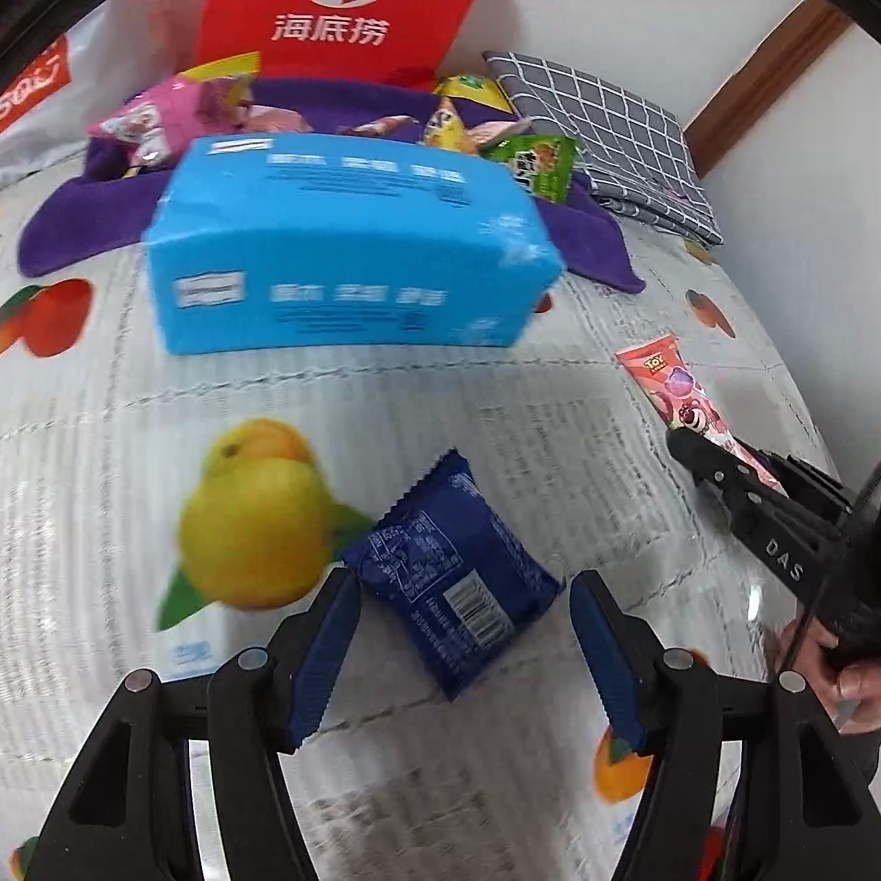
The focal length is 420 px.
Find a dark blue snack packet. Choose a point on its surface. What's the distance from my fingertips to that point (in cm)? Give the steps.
Where the fingertips would meet: at (464, 579), depth ≈ 13.1 cm
Dark blue snack packet: at (455, 573), depth ≈ 11.8 cm
Forward = object depth - fingertip depth = 11.8 - 13.1 = -1.3 cm
Right of the fingertips ≈ -0.2 cm
Down from the fingertips ≈ -0.5 cm
Straight-line distance = √(forward² + right² + down²) = √((-1.3)² + (-0.2)² + (-0.5)²) = 1.4 cm
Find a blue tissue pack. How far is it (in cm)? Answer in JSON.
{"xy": [274, 240], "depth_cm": 10.4}
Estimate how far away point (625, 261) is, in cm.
24.8
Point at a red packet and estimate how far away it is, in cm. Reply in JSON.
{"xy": [659, 368], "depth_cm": 21.3}
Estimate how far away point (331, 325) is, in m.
0.14
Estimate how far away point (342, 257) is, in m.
0.12
